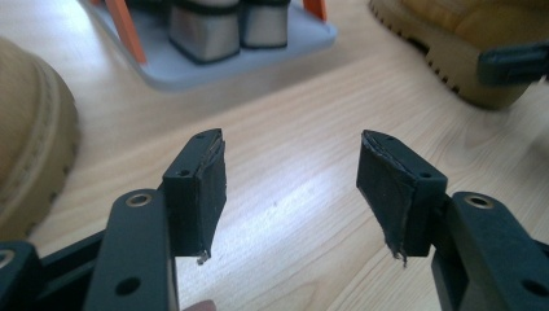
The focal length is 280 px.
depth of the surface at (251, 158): 211 millimetres
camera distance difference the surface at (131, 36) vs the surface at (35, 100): 73 millimetres
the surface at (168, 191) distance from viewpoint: 77 millimetres
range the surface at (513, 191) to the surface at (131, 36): 351 millimetres
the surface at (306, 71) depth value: 299 millimetres
